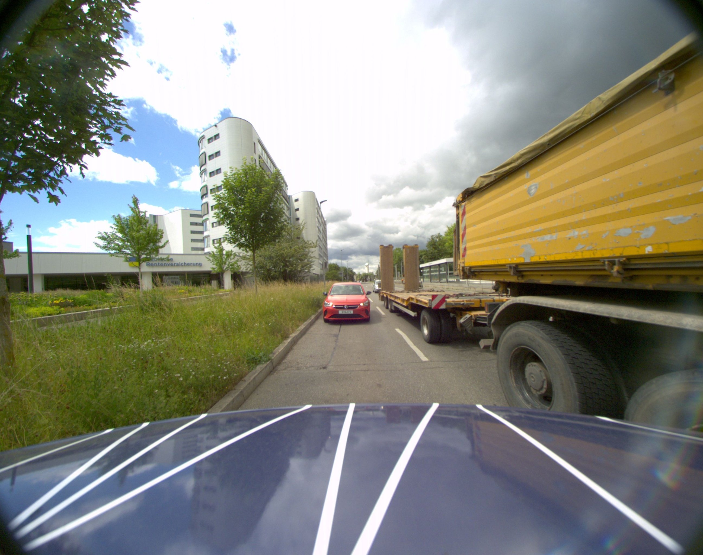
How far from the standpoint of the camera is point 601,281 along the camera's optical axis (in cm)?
152

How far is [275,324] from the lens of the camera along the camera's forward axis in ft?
22.4

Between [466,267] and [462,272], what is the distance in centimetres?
12

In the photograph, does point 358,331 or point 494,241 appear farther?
point 358,331

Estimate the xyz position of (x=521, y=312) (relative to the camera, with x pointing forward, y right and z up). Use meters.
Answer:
(2.86, 1.96, -0.37)

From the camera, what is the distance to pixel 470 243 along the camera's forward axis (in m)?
3.23

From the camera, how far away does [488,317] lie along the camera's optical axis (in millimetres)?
3021

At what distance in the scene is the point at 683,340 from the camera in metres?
1.44

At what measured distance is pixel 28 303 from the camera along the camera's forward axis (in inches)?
421

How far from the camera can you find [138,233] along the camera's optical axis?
16.0 meters

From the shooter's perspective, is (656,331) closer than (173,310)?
Yes

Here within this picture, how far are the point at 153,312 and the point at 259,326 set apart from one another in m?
2.90

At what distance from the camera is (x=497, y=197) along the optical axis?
2.54 meters

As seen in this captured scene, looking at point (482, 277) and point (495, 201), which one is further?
point (482, 277)

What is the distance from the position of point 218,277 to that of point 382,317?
119ft

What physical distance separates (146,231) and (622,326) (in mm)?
22124

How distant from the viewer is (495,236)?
8.58 feet

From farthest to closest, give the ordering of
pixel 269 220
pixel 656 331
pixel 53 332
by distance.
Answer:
pixel 269 220, pixel 53 332, pixel 656 331

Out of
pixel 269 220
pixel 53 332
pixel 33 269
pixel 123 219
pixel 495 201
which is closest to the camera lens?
pixel 495 201

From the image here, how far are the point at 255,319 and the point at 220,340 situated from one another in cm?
145

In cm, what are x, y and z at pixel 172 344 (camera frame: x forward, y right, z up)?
(477, -349, -124)

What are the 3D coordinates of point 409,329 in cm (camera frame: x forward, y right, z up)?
(803, 186, -161)

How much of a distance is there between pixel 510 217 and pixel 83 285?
6914 cm
